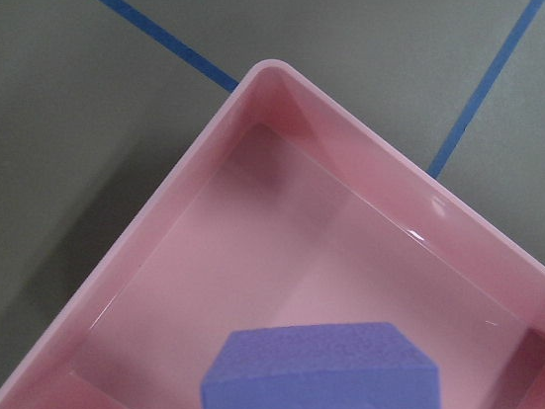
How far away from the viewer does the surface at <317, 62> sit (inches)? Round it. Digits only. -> 14
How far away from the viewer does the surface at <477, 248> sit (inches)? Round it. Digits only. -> 11
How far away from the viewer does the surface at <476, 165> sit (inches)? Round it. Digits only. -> 14
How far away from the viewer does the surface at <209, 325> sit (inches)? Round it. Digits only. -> 13
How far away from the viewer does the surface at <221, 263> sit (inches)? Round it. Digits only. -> 13
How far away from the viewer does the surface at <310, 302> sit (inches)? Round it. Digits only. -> 14
